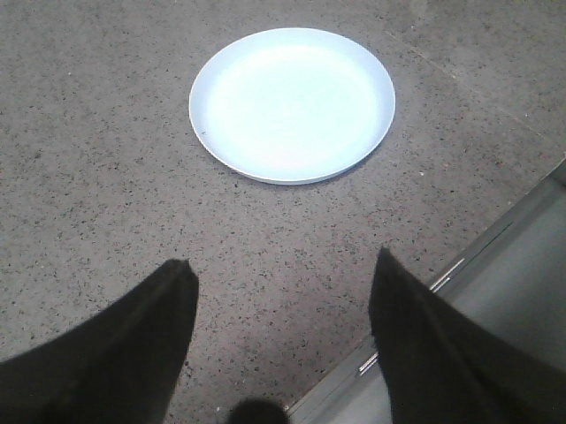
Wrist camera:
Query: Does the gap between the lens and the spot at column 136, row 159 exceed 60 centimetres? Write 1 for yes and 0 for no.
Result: 0
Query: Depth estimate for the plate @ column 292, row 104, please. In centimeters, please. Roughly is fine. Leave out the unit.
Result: 41
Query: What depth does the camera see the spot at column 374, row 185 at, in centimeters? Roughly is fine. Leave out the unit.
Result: 36
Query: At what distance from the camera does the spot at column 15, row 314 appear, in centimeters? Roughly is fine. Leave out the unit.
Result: 31
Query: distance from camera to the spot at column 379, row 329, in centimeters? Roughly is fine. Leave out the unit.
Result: 11
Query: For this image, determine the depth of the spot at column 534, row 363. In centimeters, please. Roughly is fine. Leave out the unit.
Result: 7
